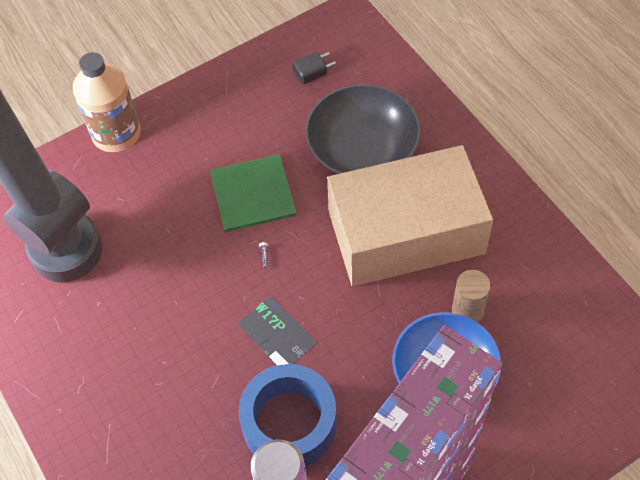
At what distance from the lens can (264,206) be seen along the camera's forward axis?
1.285m

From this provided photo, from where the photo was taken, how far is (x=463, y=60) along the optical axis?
218.5cm

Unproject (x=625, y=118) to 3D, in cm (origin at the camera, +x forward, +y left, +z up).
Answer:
(209.3, -64.0, 25.4)

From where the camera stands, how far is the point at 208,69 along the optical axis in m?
1.411

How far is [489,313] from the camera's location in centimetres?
120.8

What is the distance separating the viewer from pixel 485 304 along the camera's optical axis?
3.853ft

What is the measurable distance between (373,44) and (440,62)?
2.595ft

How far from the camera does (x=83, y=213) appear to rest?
1194 mm

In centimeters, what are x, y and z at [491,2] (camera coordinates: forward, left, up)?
(226.6, -38.9, 53.8)

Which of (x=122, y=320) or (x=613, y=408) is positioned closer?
(x=613, y=408)

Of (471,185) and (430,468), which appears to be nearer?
(430,468)

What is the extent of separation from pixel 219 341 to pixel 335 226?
0.668 ft

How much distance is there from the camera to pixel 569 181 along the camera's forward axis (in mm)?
2020

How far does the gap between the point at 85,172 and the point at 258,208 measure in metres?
0.243

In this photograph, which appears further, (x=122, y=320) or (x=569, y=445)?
(x=122, y=320)

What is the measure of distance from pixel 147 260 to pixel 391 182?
0.323 meters

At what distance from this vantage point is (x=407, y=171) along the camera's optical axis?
121.4 centimetres
